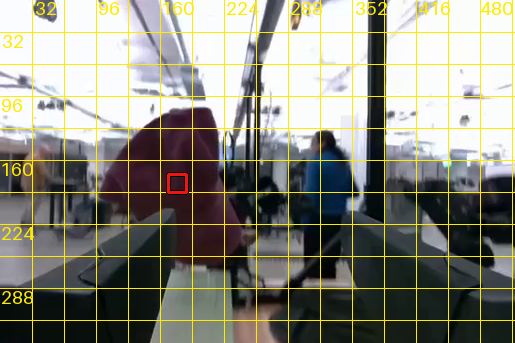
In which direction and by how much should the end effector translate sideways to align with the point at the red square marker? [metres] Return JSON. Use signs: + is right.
{"right_m": -0.081}

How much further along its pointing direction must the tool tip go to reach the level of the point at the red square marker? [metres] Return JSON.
{"value_m": 0.284}

